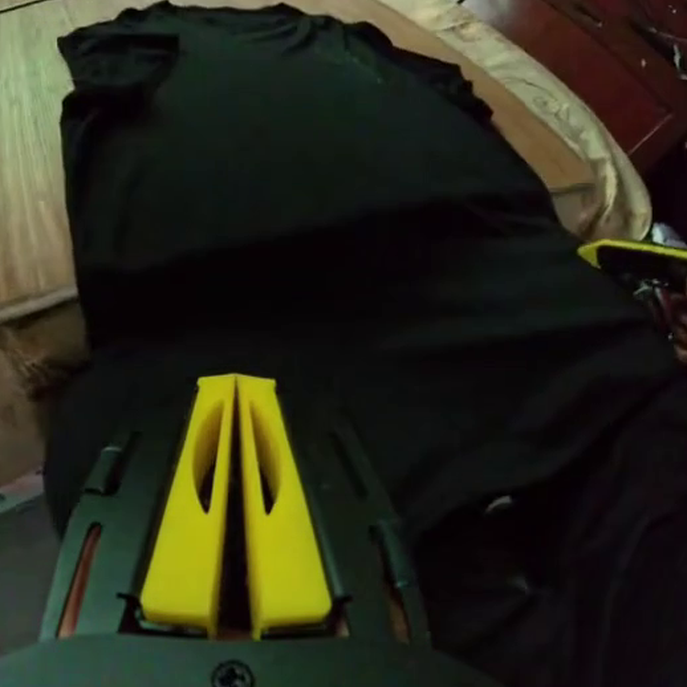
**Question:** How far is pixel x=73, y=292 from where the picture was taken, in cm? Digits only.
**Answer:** 20.2

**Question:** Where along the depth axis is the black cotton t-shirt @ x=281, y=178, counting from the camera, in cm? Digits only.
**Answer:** 31.1

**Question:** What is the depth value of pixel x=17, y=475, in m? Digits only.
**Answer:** 0.236

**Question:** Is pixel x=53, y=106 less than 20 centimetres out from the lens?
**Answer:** No.

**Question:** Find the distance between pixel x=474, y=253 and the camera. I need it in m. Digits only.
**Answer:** 0.383

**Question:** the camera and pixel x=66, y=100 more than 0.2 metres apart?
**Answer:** Yes.

